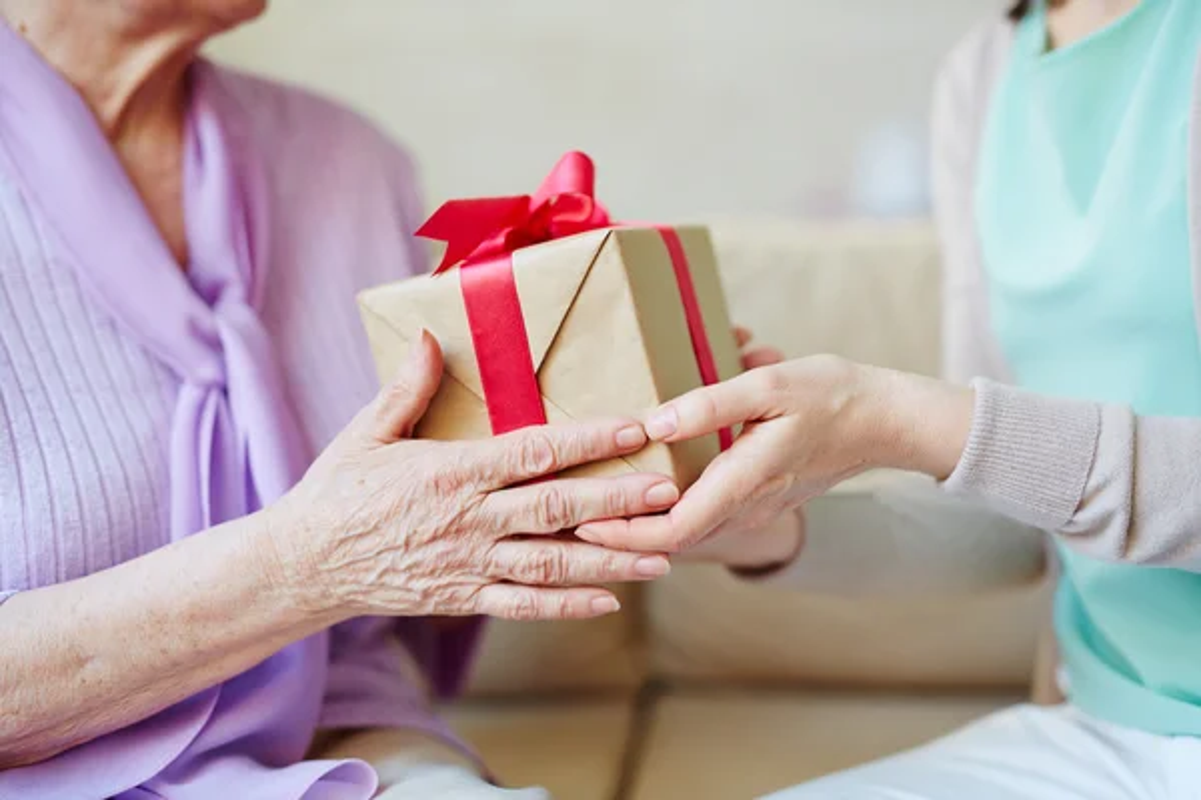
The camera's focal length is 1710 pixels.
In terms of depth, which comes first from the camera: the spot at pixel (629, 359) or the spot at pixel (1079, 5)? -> The spot at pixel (629, 359)
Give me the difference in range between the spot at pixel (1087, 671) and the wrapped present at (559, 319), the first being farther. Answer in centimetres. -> 15.3 centimeters
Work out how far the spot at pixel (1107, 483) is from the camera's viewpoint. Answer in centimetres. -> 79.8 centimeters
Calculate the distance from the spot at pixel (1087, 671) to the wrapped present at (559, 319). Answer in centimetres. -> 36.6 centimeters
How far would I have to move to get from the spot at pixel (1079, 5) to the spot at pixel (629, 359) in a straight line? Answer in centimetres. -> 37.3 centimeters
